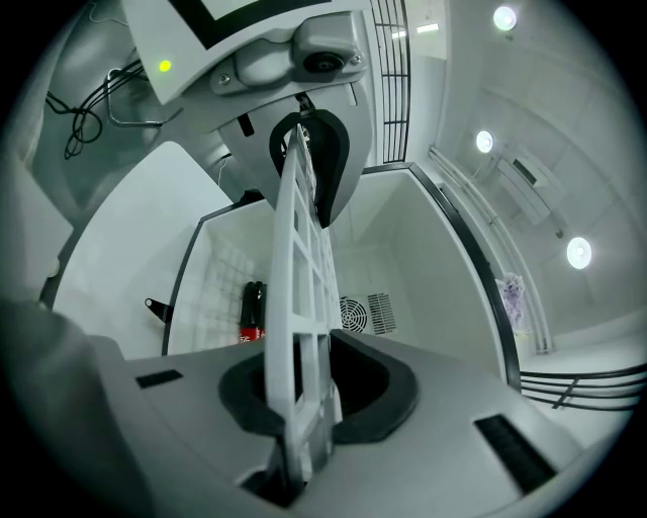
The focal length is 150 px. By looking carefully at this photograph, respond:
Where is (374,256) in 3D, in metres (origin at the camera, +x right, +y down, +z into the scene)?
(0.133, -0.001, 0.384)

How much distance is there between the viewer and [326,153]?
11.1 centimetres

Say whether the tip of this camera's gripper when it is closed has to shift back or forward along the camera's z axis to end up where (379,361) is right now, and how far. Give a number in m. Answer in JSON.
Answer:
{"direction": "back", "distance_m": 0.048}

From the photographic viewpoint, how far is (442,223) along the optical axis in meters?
0.161

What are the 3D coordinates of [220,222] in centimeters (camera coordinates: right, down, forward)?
(-20.9, -7.0, 27.3)

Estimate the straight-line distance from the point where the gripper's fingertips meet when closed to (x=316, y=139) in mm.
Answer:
154

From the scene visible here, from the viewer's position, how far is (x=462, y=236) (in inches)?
5.59

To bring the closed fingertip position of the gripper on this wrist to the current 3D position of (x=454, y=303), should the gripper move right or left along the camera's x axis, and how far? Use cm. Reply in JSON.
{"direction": "right", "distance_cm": 17.2}

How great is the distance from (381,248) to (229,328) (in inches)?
16.11

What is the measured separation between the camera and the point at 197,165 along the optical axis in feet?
0.984

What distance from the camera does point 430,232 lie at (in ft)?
0.627

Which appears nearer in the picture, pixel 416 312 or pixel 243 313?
pixel 416 312

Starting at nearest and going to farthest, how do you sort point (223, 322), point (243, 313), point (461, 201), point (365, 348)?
point (365, 348) < point (223, 322) < point (243, 313) < point (461, 201)

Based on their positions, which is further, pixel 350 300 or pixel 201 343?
pixel 350 300

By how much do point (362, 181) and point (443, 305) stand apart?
0.229 m

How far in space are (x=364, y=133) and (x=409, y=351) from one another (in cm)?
13.9

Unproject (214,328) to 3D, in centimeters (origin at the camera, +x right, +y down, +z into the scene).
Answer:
(-20.9, 13.8, 24.2)

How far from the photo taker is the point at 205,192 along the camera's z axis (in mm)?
327

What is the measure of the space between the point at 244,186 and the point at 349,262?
1955 mm

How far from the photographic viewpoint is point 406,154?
396.4 centimetres

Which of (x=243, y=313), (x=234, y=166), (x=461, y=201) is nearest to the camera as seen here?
(x=243, y=313)

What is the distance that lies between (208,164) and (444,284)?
1846mm

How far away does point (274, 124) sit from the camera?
7.2 cm

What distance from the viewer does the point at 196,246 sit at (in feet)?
0.806

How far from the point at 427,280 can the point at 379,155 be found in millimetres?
5037

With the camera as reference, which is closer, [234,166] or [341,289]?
[341,289]

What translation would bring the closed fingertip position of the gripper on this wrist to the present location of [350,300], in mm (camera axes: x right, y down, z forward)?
(68, 48, 230)
